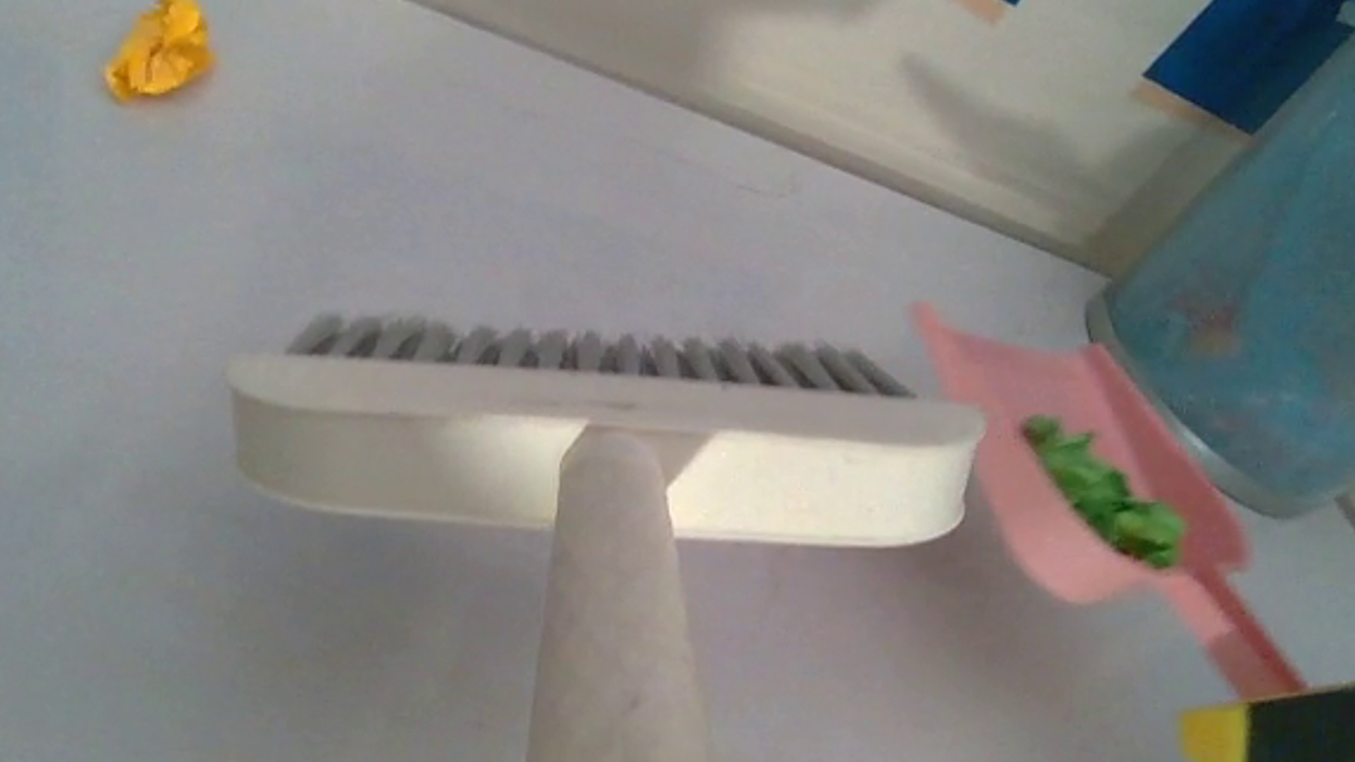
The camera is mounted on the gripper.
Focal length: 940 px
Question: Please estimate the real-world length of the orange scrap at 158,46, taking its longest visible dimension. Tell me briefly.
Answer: 5 centimetres end to end.

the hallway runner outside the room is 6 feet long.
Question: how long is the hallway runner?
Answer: 6 feet

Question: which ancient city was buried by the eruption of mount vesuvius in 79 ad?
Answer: pompeii was buried by that eruption.

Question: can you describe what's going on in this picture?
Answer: a pale brush with grey bristles is held over a light, flat surface, with a crumpled yellow-orange scrap lying off to the upper left. on the right there's a pink dustpan-like scoop with some green stuff in it, next to a bluish container. it looks like a tidying-up job in progress.

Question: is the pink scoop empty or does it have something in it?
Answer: it has something crumpled and green in it.

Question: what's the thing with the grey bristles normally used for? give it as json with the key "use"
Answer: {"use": "sweeping or scrubbing up dirt and debris"}

